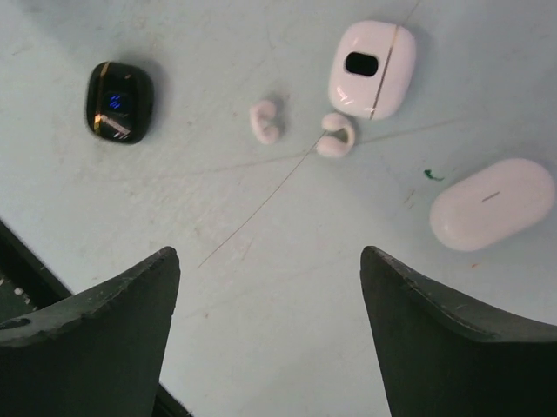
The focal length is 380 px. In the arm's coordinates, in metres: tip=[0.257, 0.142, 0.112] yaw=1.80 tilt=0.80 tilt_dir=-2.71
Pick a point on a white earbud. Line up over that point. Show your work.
White earbud: at (334, 148)
Going straight down, the gripper lands at: (302, 219)
Gap right in the image ≈ 0.022 m
Gap up in the image ≈ 0.046 m
Image right, in the arm's axes = (cos(yaw), sin(yaw)) = (cos(1.80), sin(1.80)) = (-0.227, 0.974)
Image up, in the arm's axes = (-sin(yaw), cos(yaw)) = (-0.974, -0.227)
Move = gap right × image right + gap up × image up = 0.022 × (-0.227, 0.974) + 0.046 × (-0.974, -0.227) = (-0.050, 0.011) m
New position = tip + move = (0.257, 0.142) + (-0.050, 0.011) = (0.207, 0.153) m
Distance to move = √((-0.050)² + 0.011²) = 0.051 m
Lined up already (within 0.02 m)? 0.051 ≥ 0.02, so no
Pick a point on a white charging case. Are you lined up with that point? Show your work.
White charging case: at (375, 54)
Going straight down, the gripper lands at: (302, 219)
Gap right in the image ≈ 0.045 m
Gap up in the image ≈ 0.096 m
Image right, in the arm's axes = (cos(yaw), sin(yaw)) = (cos(1.80), sin(1.80)) = (-0.227, 0.974)
Image up, in the arm's axes = (-sin(yaw), cos(yaw)) = (-0.974, -0.227)
Move = gap right × image right + gap up × image up = 0.045 × (-0.227, 0.974) + 0.096 × (-0.974, -0.227) = (-0.104, 0.022) m
New position = tip + move = (0.257, 0.142) + (-0.104, 0.022) = (0.153, 0.164) m
Distance to move = √((-0.104)² + 0.022²) = 0.106 m
Lined up (within 0.02 m)? 0.106 ≥ 0.02, so no
